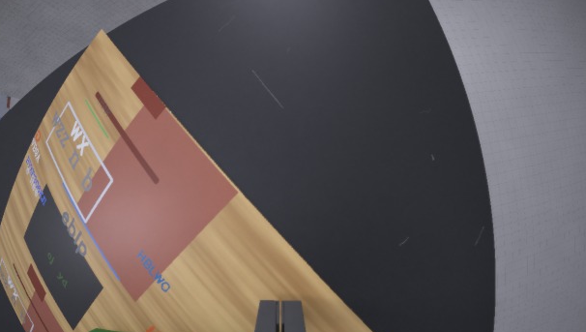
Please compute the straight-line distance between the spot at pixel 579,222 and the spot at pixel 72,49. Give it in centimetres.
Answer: About 173.6 centimeters
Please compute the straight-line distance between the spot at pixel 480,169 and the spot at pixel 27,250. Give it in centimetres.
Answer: About 32.3 centimeters
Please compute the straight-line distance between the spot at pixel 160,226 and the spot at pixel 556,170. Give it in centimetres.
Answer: About 124.3 centimeters
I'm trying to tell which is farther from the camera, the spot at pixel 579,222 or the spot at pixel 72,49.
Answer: The spot at pixel 579,222
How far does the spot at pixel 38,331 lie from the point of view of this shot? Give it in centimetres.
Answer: About 14.9 centimeters
